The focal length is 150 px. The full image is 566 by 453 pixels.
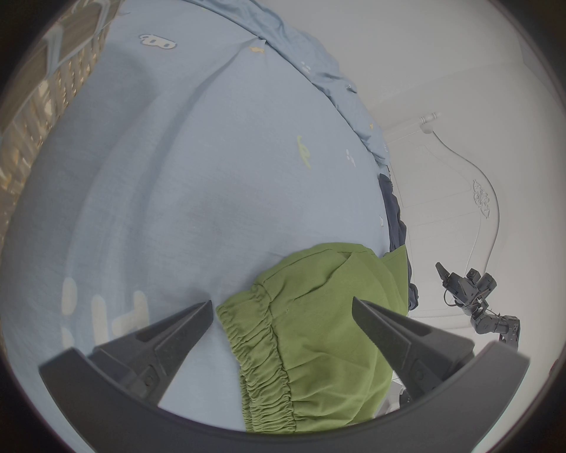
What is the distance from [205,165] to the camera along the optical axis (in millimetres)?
92

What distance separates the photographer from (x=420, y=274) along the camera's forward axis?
66.7 centimetres

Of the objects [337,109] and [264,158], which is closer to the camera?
[264,158]

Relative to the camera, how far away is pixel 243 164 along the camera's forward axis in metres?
0.115

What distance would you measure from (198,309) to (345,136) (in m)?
0.462

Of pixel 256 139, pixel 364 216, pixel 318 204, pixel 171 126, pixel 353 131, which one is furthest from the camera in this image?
pixel 353 131

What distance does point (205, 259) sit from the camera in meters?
0.081

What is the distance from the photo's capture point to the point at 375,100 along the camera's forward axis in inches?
43.48

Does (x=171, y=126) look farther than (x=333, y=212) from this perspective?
No

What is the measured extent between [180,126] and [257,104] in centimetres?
10.1

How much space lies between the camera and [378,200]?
450 millimetres

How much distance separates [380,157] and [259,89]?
0.695m

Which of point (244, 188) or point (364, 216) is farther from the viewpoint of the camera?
point (364, 216)

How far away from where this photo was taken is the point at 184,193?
0.080 meters

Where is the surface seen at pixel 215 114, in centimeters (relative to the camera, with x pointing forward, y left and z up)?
(10.4, 5.6, 9.3)

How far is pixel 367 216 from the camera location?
0.311 meters

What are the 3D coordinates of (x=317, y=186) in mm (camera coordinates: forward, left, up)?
(185, -43, 50)

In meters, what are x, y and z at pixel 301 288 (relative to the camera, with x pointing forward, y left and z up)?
(0.116, -0.015, -0.049)

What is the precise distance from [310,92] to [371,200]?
1.026ft

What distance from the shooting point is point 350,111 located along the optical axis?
41.9 centimetres

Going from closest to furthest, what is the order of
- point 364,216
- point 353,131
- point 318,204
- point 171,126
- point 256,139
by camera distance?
point 171,126, point 256,139, point 318,204, point 364,216, point 353,131

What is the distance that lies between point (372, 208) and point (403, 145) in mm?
991

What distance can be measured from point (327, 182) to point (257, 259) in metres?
0.159
